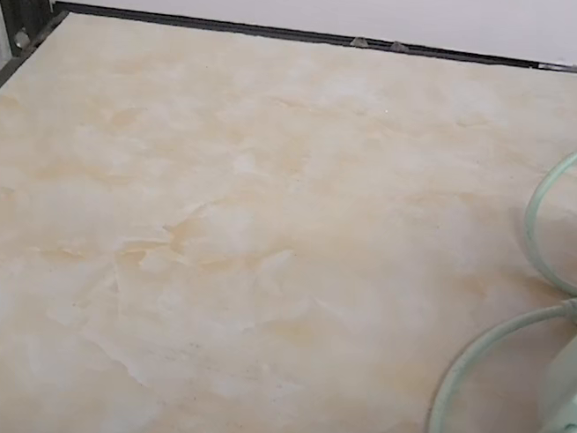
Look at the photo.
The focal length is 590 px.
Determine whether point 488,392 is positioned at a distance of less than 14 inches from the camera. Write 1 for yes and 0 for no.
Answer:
1
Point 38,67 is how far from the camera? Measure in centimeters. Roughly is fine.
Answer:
Close to 37 centimeters.
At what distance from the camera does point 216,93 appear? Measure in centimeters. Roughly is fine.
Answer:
Estimated at 37 centimeters.
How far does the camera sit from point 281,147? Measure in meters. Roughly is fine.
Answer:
Depth: 0.33 meters.
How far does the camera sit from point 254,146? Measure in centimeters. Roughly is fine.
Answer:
Depth: 33 centimeters.
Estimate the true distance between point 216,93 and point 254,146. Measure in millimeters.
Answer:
Somewhere around 55 millimeters.
